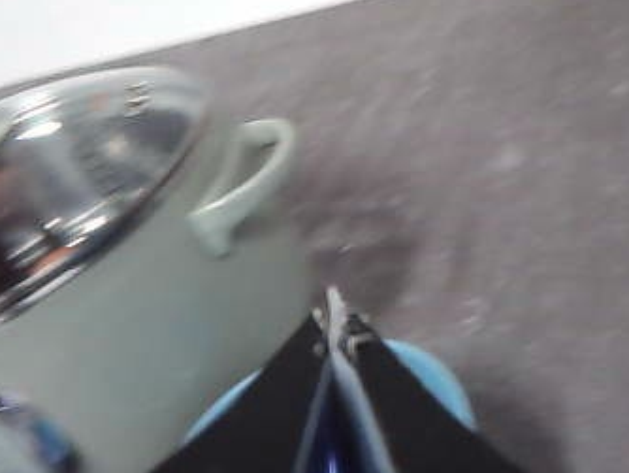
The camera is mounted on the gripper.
end effector lateral offset to the steamer seen at <78, 306> (cm; positive means left): 9.6
the steamer seen at <78, 306> axial distance ahead of gripper (cm): 16.4
